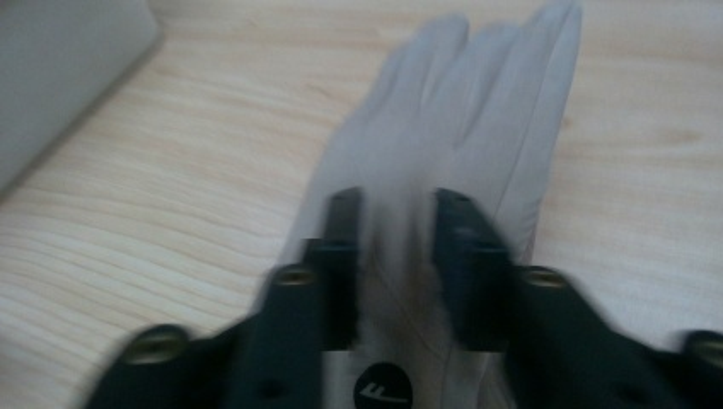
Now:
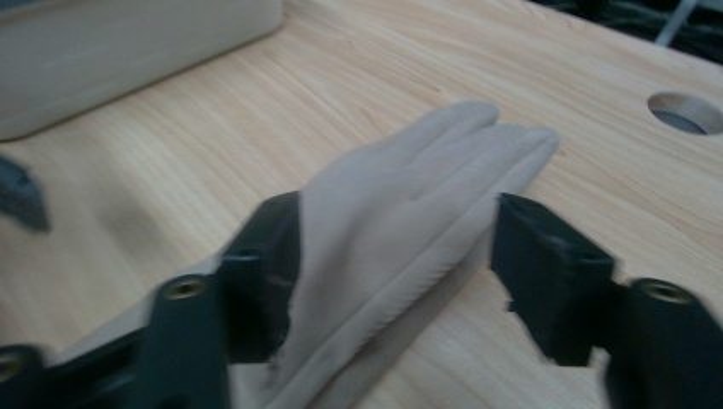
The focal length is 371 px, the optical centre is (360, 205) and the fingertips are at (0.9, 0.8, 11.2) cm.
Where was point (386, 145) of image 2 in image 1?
[377, 104]
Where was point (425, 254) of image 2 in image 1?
[507, 200]
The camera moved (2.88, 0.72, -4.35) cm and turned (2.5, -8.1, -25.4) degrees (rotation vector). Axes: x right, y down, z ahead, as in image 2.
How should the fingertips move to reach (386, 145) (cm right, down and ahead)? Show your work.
In image 1: (377, 104)
Lens distortion: small
Without the rotation = (377, 104) rotated by (-2.5, 8.1, 25.4) degrees = (467, 147)
Disparity in x = 467 − 386 = 81 px
Pixels from centre = 467 − 360 = 107 px
Depth = (focal length × move right − pixels from centre × move ahead) ÷ disparity = (371 × 2.88 − 107 × (-4.35)) ÷ 81 = (1068.48 − (-465.45)) ÷ 81 = 1533.93 ÷ 81 = 18.9 cm
Right of the camera = (x − centre x) × depth ÷ focal length = (386 − 360) × 18.9 ÷ 371 = 1.3 cm
Down from the camera = (y − centre y) × depth ÷ focal length = (145 − 205) × 18.9 ÷ 371 = -3.1 cm
From the fingertips = (right, down, depth) − fingertips = (1.3, -3.1, 18.9) − (0.9, 0.8, 11.2) = (0.4, -3.9, 7.7) cm
Between the fingers? no
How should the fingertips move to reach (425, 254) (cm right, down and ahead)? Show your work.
In image 1: (507, 200)
Lens distortion: small
Without the rotation = (507, 200) rotated by (-2.5, 8.1, 25.4) degrees = (554, 296)
Disparity in x = 554 − 425 = 129 px
Pixels from centre = 554 − 360 = 194 px
Depth = (focal length × move right − pixels from centre × move ahead) ÷ disparity = (371 × 2.88 − 194 × (-4.35)) ÷ 129 = (1068.48 − (-843.9)) ÷ 129 = 1912.38 ÷ 129 = 14.8 cm
Right of the camera = (x − centre x) × depth ÷ focal length = (425 − 360) × 14.8 ÷ 371 = 2.6 cm
Down from the camera = (y − centre y) × depth ÷ focal length = (254 − 205) × 14.8 ÷ 371 = 2.0 cm
From the fingertips = (right, down, depth) − fingertips = (2.6, 2.0, 14.8) − (0.9, 0.8, 11.2) = (1.7, 1.2, 3.6) cm
Between the fingers? no
